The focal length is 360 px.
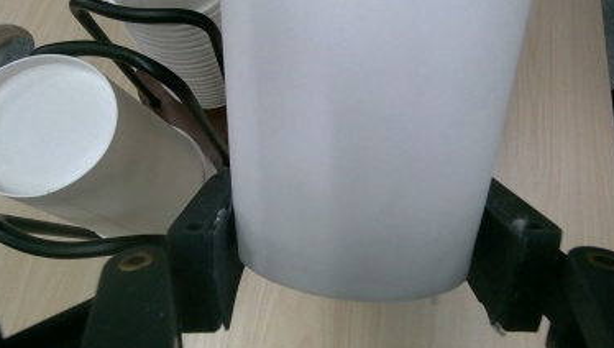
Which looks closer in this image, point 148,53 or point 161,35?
point 161,35

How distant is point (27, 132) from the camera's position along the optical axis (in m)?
0.13

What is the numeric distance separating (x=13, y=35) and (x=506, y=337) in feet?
1.51

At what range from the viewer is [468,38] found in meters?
0.05

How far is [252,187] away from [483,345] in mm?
251

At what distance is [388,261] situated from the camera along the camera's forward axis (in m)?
0.07

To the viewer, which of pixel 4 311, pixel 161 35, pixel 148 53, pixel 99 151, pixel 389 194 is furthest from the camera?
pixel 4 311

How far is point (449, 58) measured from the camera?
0.177 feet

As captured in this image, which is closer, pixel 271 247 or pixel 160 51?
pixel 271 247

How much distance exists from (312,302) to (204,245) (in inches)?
7.84

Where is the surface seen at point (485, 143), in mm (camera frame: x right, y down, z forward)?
(32, -5, 63)

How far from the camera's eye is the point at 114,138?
12.7 centimetres

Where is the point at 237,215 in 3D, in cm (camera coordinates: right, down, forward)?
(-1.5, 0.9, 7.8)

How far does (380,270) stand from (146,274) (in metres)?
0.04

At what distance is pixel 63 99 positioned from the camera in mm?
132

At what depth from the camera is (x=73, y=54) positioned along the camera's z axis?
0.15 meters

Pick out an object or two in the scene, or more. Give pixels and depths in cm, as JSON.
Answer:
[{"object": "cup", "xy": [368, 127], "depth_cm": 5.7}]

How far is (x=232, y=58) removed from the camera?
6.5cm
